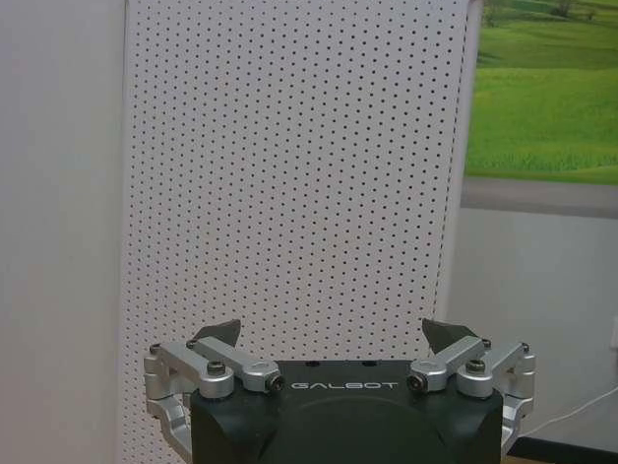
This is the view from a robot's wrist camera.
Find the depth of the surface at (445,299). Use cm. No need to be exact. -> 58 centimeters
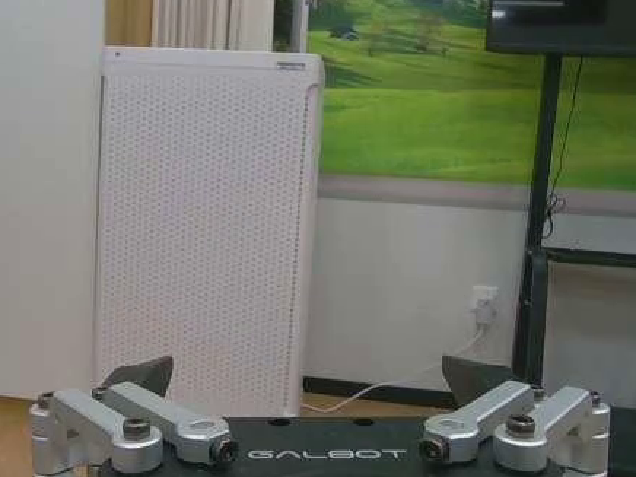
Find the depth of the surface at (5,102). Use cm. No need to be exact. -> 149 centimeters
